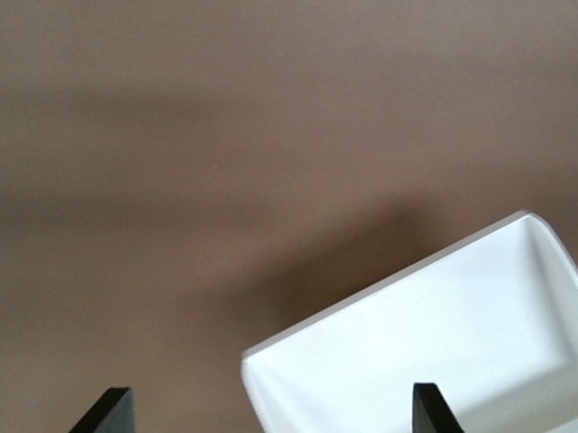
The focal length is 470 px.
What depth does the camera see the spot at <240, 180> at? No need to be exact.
48 cm
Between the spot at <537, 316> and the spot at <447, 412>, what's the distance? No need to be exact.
32 cm
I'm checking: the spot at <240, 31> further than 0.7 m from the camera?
No
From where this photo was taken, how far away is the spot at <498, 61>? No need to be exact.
46 cm
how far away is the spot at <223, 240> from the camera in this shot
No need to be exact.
51 cm
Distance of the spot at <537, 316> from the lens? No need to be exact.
39 cm
